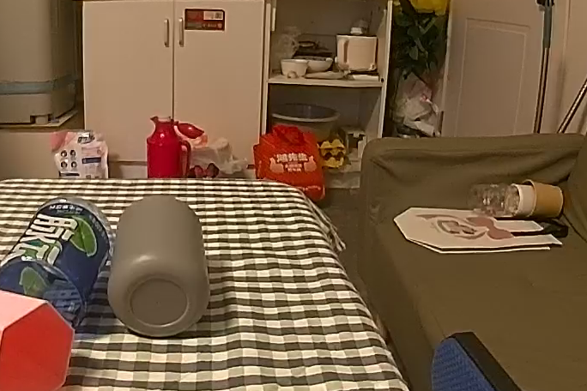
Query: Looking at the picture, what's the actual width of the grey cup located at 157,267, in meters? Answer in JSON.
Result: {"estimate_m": 0.064}
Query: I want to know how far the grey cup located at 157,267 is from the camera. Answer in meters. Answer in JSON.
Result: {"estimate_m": 0.337}
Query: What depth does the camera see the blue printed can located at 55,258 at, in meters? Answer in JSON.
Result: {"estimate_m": 0.330}
